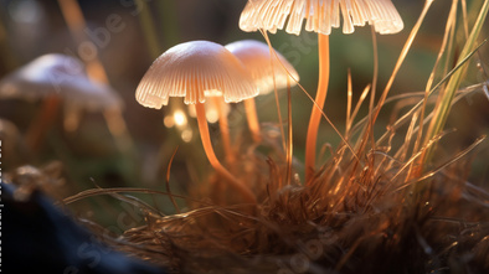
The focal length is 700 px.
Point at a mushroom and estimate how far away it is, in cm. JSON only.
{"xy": [322, 14], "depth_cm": 15.5}
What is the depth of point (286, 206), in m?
0.153
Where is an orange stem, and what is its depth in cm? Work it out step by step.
Position in the image: (318, 106)
Edges: (307, 181), (327, 35)
Span in pixels = √((327 − 307)² + (181 − 35)²) = 147 px
Real span ≈ 3.5 cm
Distance = focal length × real span / span in pixels = 700 × 3.5 / 147 = 16.7 cm
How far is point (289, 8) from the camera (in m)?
0.154
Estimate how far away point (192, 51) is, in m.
0.153
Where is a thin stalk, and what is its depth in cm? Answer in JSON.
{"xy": [77, 26], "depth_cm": 29.1}
